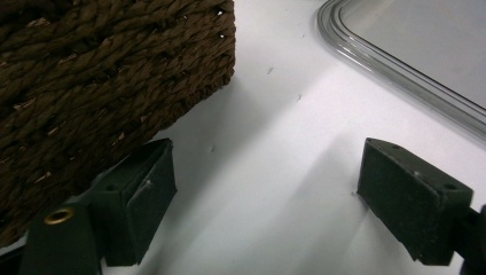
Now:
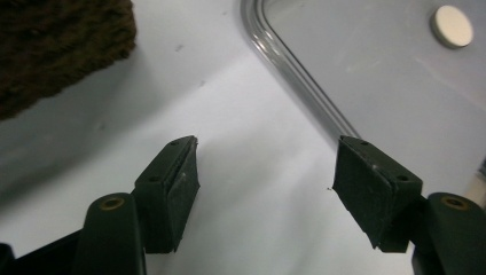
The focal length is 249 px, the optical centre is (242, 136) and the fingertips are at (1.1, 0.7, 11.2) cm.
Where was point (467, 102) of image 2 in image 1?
out of view
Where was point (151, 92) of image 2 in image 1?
[254, 111]
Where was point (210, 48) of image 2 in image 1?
[298, 65]
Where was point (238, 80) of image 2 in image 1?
[335, 88]
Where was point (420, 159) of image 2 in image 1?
out of view
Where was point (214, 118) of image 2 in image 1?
[321, 126]
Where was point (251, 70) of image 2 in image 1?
[344, 77]
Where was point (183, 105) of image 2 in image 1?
[287, 119]
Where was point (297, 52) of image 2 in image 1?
[392, 50]
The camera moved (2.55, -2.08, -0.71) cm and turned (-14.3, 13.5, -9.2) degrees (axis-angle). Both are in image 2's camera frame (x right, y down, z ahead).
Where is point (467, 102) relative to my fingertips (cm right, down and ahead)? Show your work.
Same point in image 1: out of view, so can't triangulate
Estimated depth ≈ 18.0 cm
Right of the camera = (x - centre x) * depth / focal length = (467 - 242) * 18.0 / 249 = 16.3 cm
Down from the camera = (y - centre y) * depth / focal length = (102 - 136) * 18.0 / 249 = -2.5 cm
From the fingertips = (right, down, depth) - fingertips = (16.3, -2.5, 18.0) - (1.1, 0.7, 11.2) = (15.2, -3.2, 6.8) cm
Between the fingers? no
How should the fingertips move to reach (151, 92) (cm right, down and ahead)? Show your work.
Same point in image 1: (254, 111)
Lens distortion: small
Corrected for the turn = (254, 111) rotated by (14.3, -13.5, 9.2) degrees = (203, 42)
Parallax in x = 203 - 151 = 52 px
Pixels from centre = 203 - 242 = -39 px
Depth = (focal length * move right - pixels from centre * move ahead) / parallax = (249 * 2.55 - (-39) * (-0.71)) / 52 = (634.95 - 27.69) / 52 = 607.26 / 52 = 11.7 cm
Right of the camera = (x - centre x) * depth / focal length = (151 - 242) * 11.7 / 249 = -4.3 cm
Down from the camera = (y - centre y) * depth / focal length = (92 - 136) * 11.7 / 249 = -2.1 cm
From the fingertips = (right, down, depth) - fingertips = (-4.3, -2.1, 11.7) - (1.1, 0.7, 11.2) = (-5.4, -2.8, 0.5) cm
Between the fingers? no
